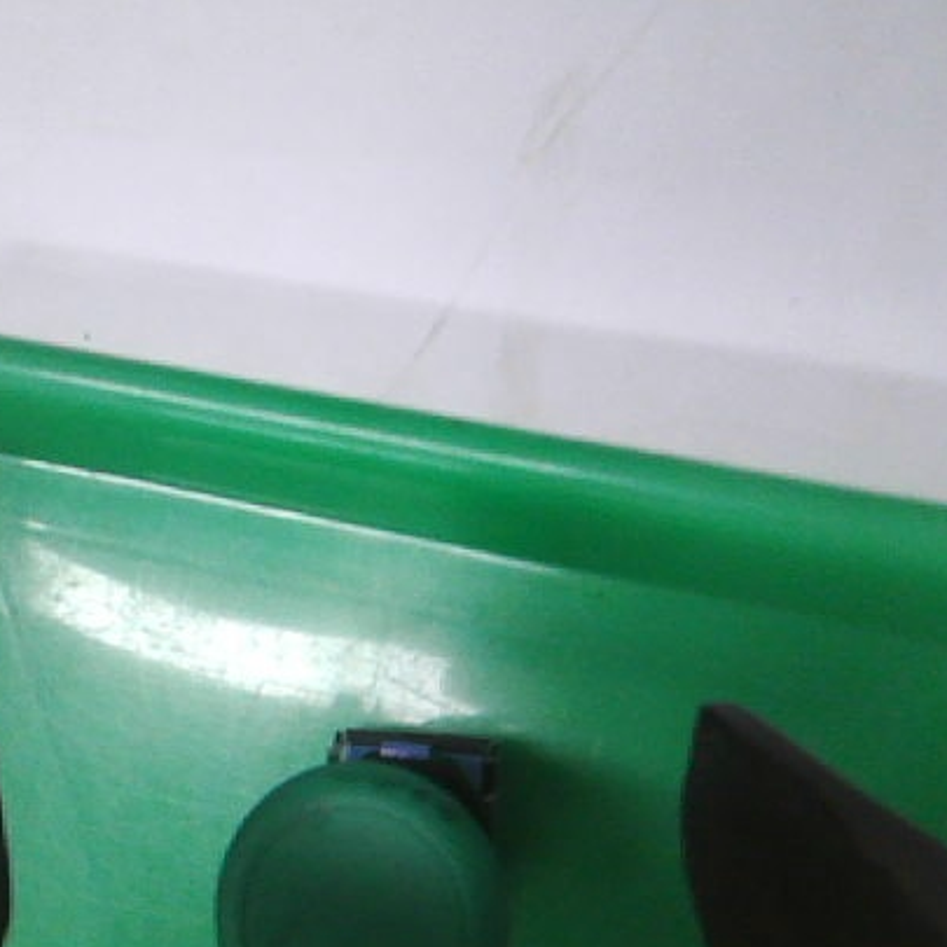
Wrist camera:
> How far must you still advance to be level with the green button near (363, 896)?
21 millimetres
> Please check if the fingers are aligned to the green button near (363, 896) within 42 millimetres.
Yes
